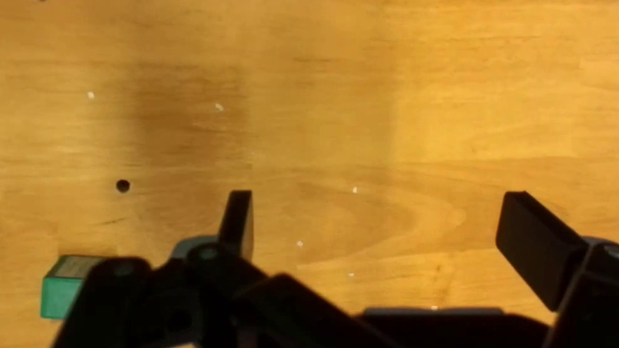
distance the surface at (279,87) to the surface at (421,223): 156 millimetres
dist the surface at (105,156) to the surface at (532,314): 373 millimetres
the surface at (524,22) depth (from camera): 365 millimetres
